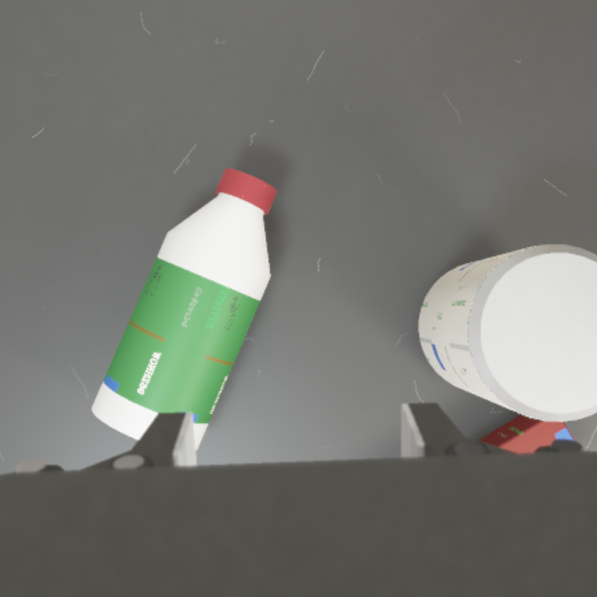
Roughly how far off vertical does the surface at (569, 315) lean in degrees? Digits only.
90
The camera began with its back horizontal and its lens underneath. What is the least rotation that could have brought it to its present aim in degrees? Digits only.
2
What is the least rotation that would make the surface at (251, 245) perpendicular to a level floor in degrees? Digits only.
40
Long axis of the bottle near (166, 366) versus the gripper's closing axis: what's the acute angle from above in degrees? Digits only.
65
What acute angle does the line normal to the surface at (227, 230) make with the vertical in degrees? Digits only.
30
